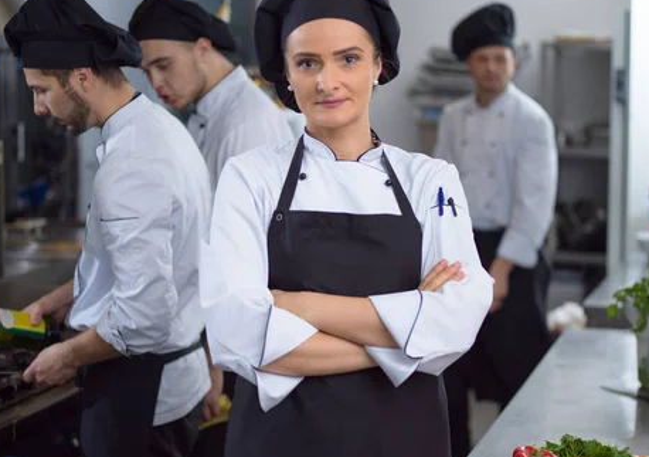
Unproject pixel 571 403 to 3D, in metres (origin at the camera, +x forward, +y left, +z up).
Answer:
(2.76, -0.59, -0.42)

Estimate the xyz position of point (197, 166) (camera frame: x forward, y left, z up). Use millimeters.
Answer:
(2584, 283, 137)

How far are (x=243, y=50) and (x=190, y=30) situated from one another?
1157mm

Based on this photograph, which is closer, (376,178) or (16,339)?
(376,178)

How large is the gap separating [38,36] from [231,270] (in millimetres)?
875

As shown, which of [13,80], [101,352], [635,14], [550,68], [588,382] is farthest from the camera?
[550,68]

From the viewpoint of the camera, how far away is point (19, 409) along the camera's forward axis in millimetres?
2591

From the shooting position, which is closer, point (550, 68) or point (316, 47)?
point (316, 47)

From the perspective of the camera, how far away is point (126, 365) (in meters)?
2.55

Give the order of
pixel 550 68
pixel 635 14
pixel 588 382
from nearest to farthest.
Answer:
pixel 588 382 < pixel 635 14 < pixel 550 68

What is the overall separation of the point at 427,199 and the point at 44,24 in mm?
963

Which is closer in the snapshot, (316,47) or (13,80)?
(316,47)

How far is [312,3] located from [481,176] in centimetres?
275

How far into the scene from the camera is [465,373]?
4392 mm

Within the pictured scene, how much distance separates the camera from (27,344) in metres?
2.80

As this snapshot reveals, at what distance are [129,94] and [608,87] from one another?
16.5 feet

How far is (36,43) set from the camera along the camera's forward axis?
7.99 ft

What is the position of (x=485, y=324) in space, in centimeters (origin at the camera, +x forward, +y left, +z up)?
(442, -62, -37)

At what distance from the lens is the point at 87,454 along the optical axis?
254cm

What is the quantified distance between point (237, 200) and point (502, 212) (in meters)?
2.73

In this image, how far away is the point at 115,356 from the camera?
2.52 m

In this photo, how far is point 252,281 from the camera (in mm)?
1844

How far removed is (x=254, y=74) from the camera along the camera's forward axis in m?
4.04
